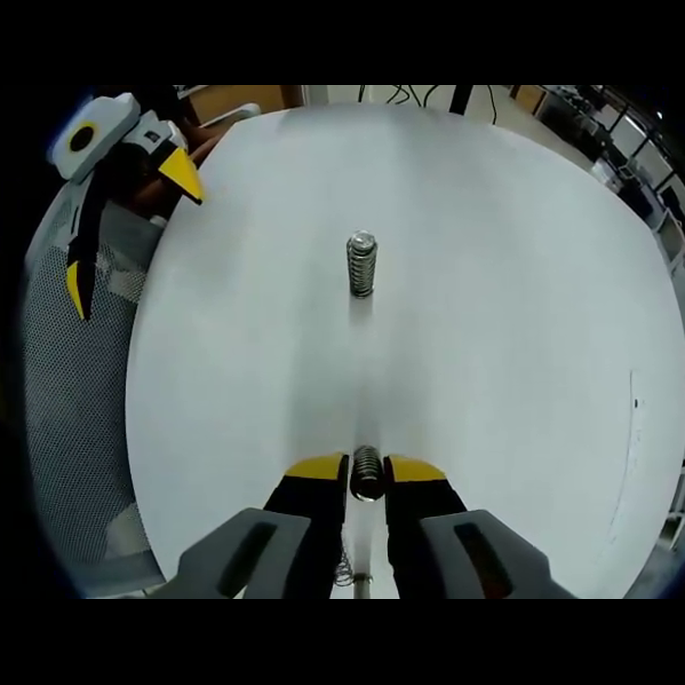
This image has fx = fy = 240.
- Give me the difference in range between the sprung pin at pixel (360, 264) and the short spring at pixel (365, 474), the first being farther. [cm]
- 2.4 centimetres
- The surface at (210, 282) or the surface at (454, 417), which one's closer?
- the surface at (454, 417)
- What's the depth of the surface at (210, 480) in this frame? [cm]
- 14.1 centimetres
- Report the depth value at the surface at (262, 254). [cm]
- 17.9 centimetres
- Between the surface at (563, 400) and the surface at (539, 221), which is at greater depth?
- the surface at (539, 221)
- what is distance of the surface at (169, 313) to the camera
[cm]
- 17.5 centimetres
